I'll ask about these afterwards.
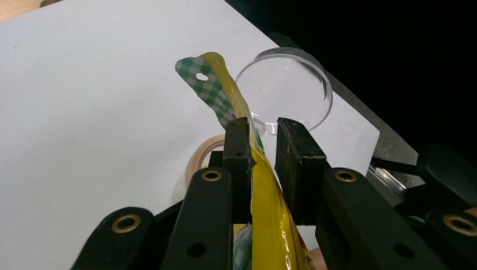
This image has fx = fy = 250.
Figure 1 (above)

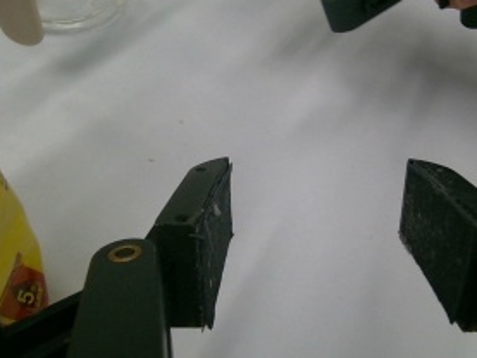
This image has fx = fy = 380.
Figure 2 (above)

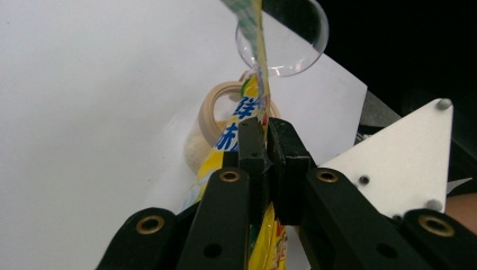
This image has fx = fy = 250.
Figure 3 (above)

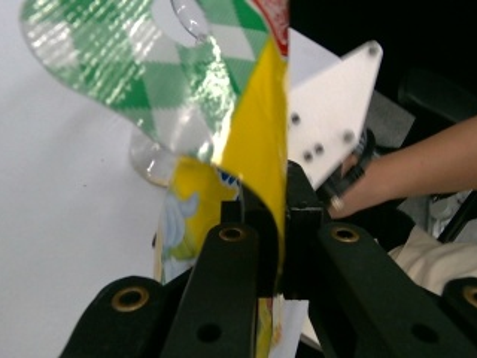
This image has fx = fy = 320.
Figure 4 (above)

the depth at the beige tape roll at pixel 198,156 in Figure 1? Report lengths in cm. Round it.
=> 21 centimeters
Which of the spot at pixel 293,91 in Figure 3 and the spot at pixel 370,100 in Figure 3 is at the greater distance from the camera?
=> The spot at pixel 370,100 in Figure 3
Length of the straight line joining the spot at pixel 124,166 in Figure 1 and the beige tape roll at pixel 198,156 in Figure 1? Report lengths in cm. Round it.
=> 11 centimeters
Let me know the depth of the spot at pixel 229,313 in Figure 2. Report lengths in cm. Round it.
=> 16 centimeters
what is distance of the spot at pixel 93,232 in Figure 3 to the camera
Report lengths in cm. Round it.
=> 23 centimeters
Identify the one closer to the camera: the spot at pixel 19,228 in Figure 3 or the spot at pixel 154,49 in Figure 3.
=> The spot at pixel 19,228 in Figure 3
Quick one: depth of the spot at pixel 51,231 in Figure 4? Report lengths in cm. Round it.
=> 26 centimeters
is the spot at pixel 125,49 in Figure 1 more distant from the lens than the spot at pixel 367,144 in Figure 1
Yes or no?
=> No
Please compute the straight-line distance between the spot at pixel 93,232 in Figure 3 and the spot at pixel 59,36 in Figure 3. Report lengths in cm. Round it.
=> 24 centimeters
